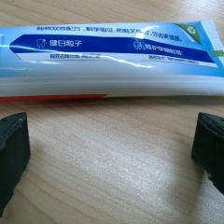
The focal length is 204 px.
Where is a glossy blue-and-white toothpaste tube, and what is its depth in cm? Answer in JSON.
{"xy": [63, 60], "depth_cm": 9.8}
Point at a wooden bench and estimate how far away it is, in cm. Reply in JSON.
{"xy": [106, 154], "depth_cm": 10.4}
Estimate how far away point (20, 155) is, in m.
0.080
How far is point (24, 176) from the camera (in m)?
0.099
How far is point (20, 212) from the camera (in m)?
0.092
